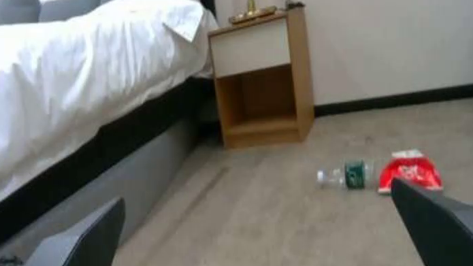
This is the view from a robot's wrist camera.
Looking at this photo, what's the depth of the bottle?
102.4 cm
Need the bottle's length.
17.4 cm
